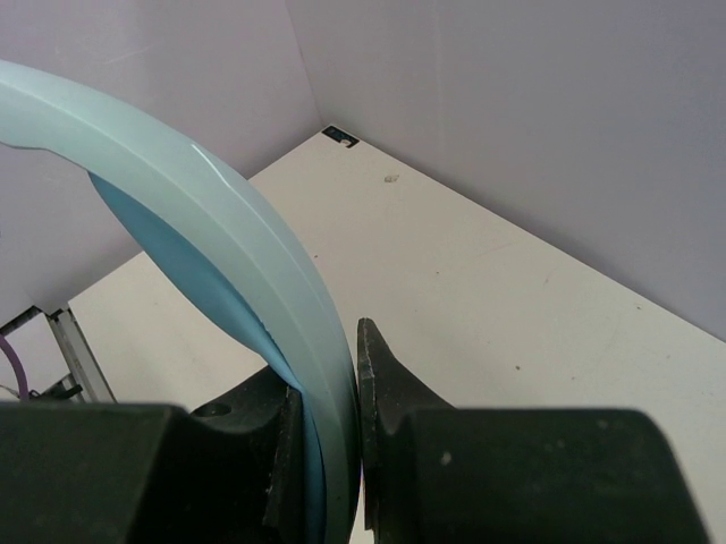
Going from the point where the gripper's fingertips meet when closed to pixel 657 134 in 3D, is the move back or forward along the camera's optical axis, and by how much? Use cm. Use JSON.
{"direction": "forward", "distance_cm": 36.2}

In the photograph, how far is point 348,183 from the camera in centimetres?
94.6

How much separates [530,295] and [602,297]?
0.106 metres

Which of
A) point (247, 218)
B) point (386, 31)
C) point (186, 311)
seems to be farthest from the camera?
point (186, 311)

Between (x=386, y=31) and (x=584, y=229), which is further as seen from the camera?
(x=386, y=31)

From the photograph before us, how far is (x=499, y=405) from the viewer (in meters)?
0.608

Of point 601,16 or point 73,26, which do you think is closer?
point 601,16

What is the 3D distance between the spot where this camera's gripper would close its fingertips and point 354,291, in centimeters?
62.2

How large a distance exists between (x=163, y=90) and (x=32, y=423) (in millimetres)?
939

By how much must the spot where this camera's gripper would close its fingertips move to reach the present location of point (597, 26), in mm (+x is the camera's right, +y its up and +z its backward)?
(267, 297, -339)

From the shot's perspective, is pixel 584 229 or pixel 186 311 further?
pixel 186 311

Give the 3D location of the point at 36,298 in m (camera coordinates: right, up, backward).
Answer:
(-0.652, -0.040, -0.876)

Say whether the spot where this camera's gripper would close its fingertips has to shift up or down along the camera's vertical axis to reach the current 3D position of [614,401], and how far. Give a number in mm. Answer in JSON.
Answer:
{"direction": "down", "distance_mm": 146}

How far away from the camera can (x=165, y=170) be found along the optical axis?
7.8 cm

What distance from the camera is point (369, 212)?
34.71 inches

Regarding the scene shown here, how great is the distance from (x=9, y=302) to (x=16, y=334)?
0.212ft

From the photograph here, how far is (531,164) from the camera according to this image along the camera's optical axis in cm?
69.1

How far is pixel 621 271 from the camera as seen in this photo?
0.681 meters

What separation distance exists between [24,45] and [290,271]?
83.4cm

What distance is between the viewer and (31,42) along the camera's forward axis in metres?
0.666

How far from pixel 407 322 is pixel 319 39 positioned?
1.989ft

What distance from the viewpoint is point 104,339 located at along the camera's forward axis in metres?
0.810

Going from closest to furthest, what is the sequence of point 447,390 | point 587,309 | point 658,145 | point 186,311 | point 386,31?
point 658,145, point 447,390, point 587,309, point 386,31, point 186,311

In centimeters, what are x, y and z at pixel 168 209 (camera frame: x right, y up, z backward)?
(-3.5, 1.2, -7.8)

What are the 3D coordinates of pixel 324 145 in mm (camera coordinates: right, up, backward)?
(-90, 313, -1044)

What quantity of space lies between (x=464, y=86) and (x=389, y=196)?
26.6cm

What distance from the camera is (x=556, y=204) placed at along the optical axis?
703mm
